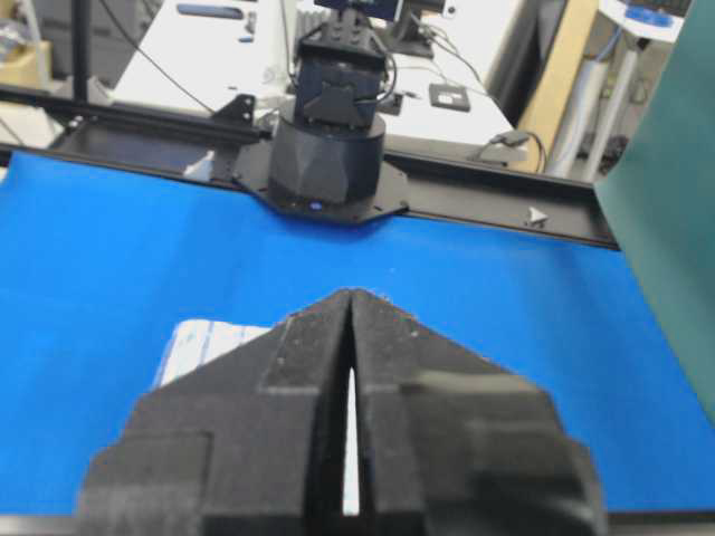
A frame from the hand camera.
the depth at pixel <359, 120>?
70.8 centimetres.
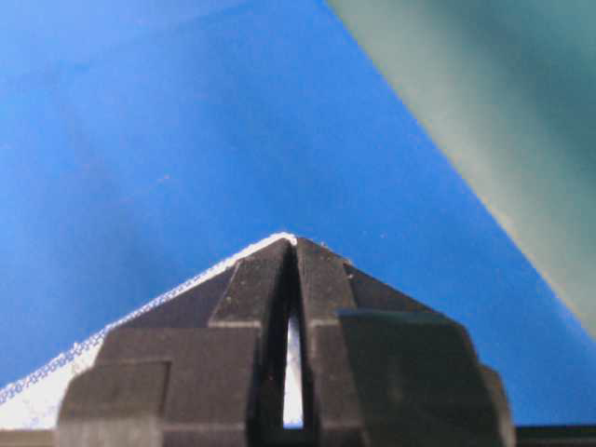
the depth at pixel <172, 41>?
41.6 centimetres.
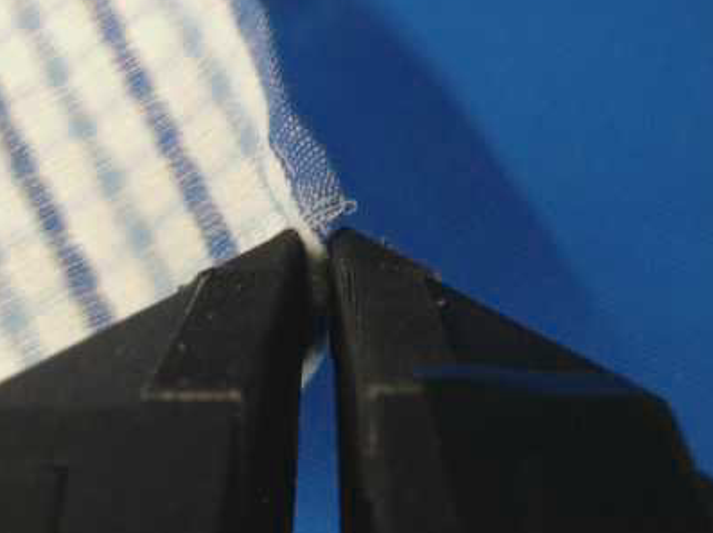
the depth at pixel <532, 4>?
22.5 centimetres.
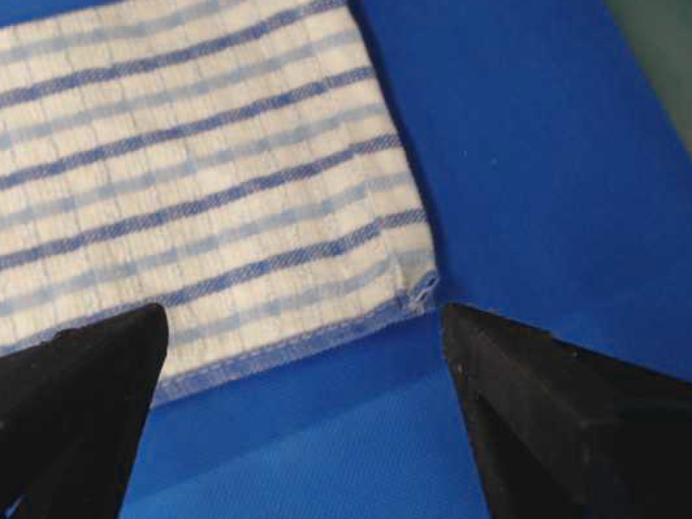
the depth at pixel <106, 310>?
25.6 centimetres.
